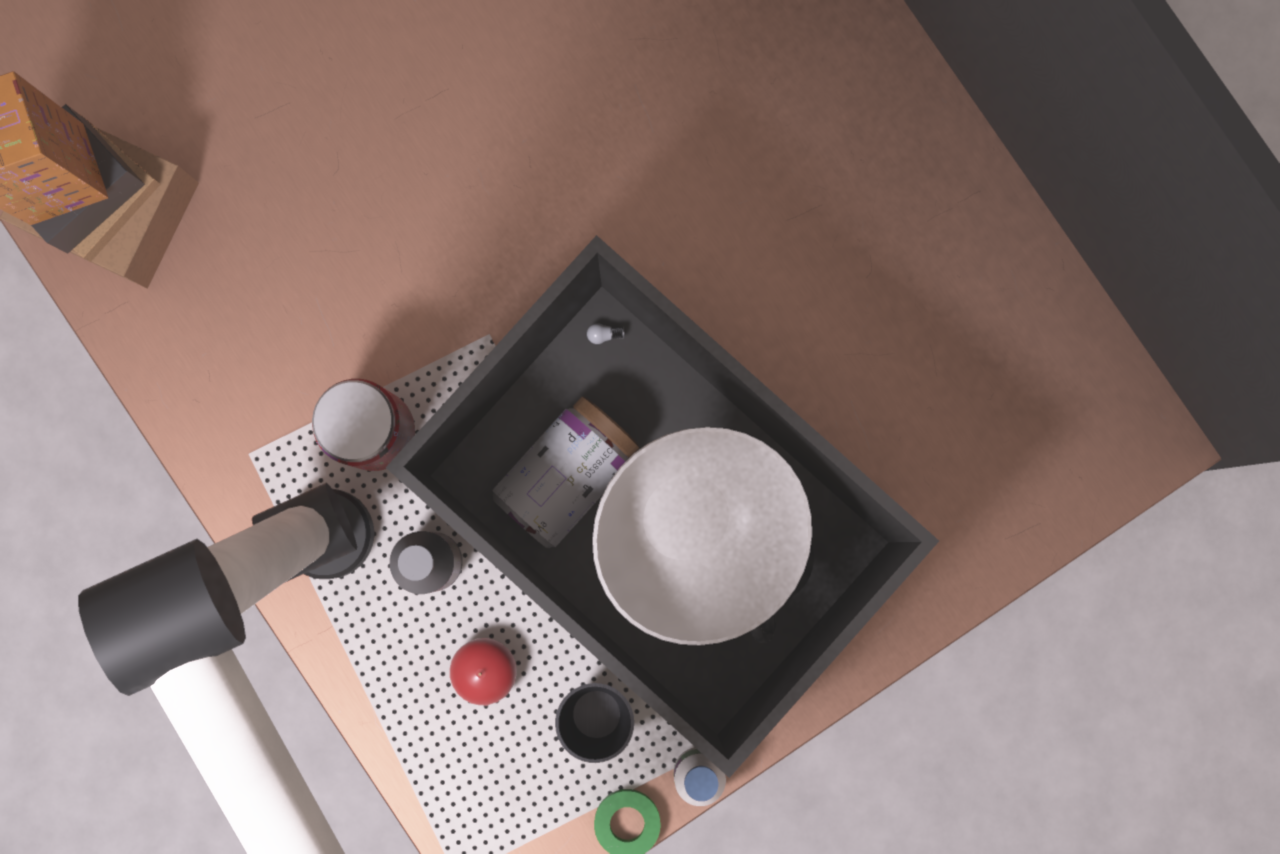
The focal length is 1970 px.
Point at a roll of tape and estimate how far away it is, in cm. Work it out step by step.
Position in the image: (635, 803)
Edge pixels: (594, 821), (659, 821)
Size in pixels = 659 − 594 = 65 px
True size ≈ 6.0 cm
Distance from the camera = focal length × true size / size in pixels = 1970 × 6.0 / 65 = 181.8 cm
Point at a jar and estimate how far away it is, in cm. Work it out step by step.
Position in the image: (361, 424)
Edge pixels: (331, 457), (389, 391)
Size in pixels = √((389 − 331)² + (457 − 391)²) = 88 px
True size ≈ 7.6 cm
Distance from the camera = focal length × true size / size in pixels = 1970 × 7.6 / 88 = 170.1 cm
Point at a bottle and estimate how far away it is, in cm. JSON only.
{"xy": [698, 778], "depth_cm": 173.6}
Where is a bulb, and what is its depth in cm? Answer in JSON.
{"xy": [603, 333], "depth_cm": 183.5}
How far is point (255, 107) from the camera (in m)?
1.87
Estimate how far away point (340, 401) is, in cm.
170.4
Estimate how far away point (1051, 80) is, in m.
1.64
